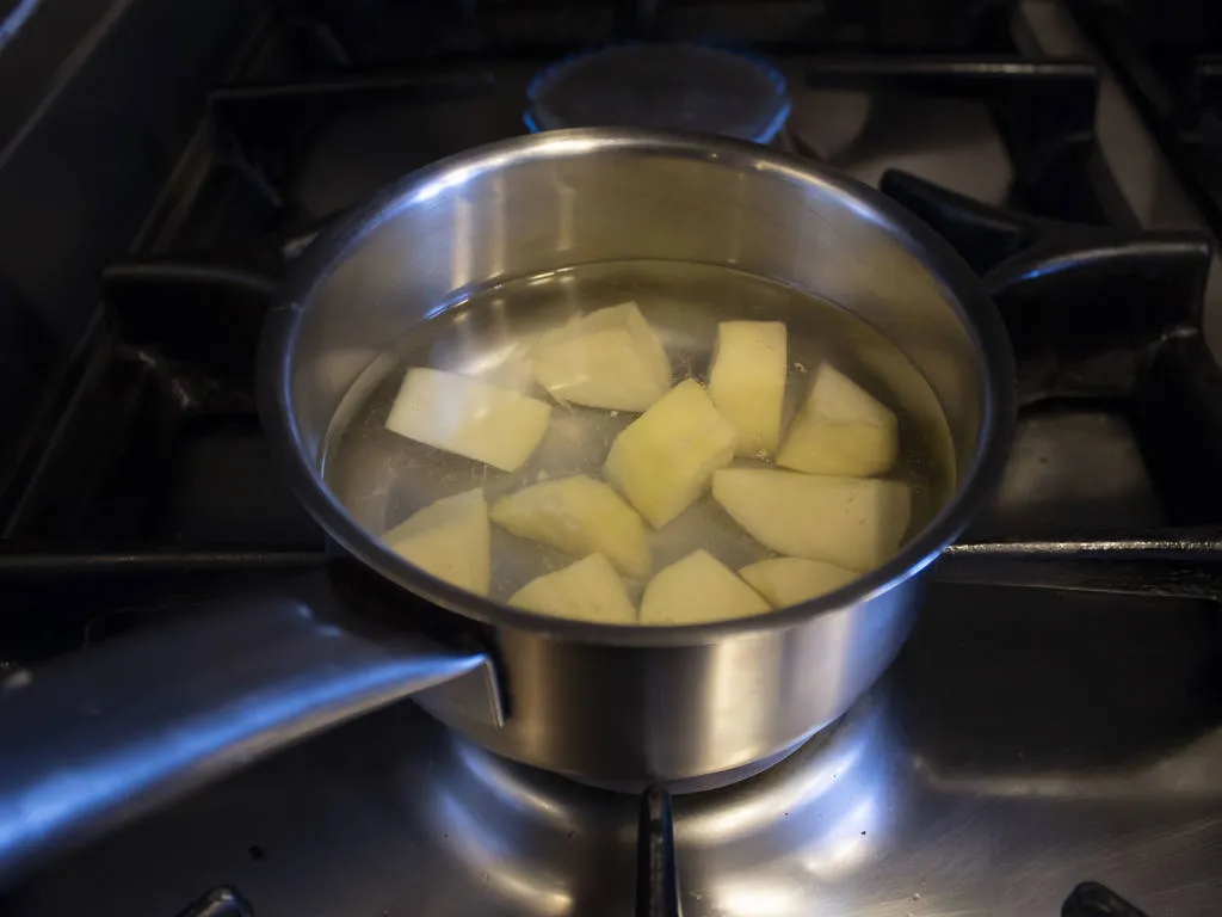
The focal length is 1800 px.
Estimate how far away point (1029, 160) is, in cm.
51.5
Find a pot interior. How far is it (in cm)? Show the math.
Position in the image: (609, 252)
Edge pixels: (272, 344), (987, 307)
Span in pixels = sqrt((987 - 272)^2 + (344 - 307)^2) = 716 px
True span: about 17.2 cm
Depth = focal length * true span / span in pixels = 1800 * 17.2 / 716 = 43.2 cm
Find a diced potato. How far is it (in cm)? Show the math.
Position in the image: (818, 515)
Edge pixels: (713, 493), (903, 529)
Span in pixels = sqrt((903 - 713)^2 + (529 - 493)^2) = 193 px
True span: about 4.3 cm
Depth = focal length * true span / span in pixels = 1800 * 4.3 / 193 = 40.1 cm
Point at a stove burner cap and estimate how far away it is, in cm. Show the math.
Position in the image: (661, 91)
Edge pixels: (529, 88), (785, 96)
Span in pixels = sqrt((785 - 529)^2 + (96 - 88)^2) = 256 px
True span: about 7.2 cm
Depth = focal length * true span / span in pixels = 1800 * 7.2 / 256 = 50.6 cm
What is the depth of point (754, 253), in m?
0.455
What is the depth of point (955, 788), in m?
0.384
